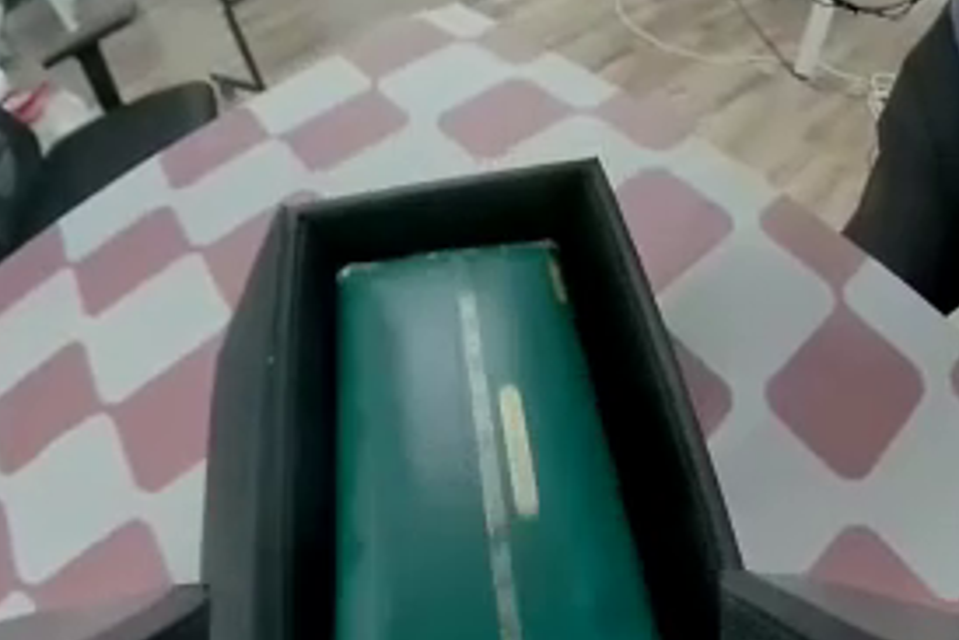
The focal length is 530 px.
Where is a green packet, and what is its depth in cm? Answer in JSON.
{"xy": [495, 620], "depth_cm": 11.4}
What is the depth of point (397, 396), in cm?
14.9
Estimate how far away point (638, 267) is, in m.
0.163
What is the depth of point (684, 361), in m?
0.242
